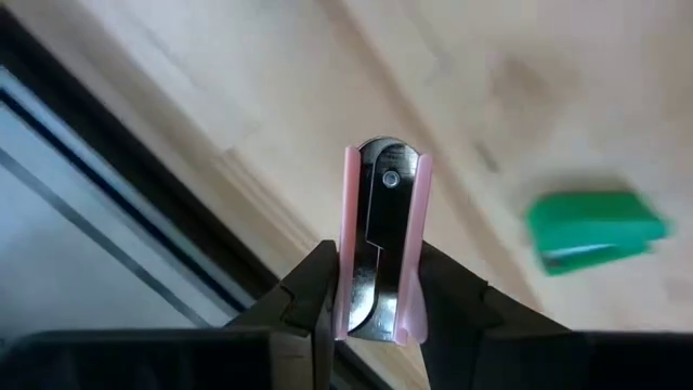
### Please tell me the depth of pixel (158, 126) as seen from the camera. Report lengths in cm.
Looks like 12.8 cm.

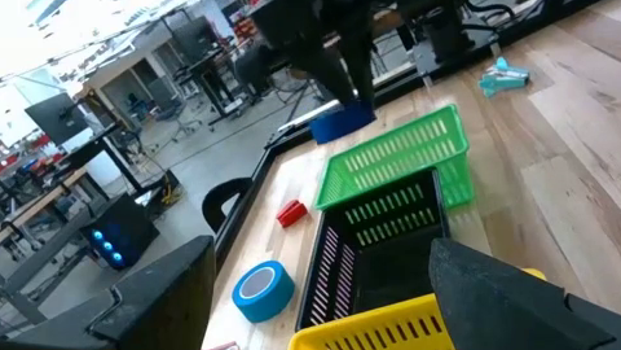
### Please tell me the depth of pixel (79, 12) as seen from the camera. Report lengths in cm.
Looks like 413.5 cm.

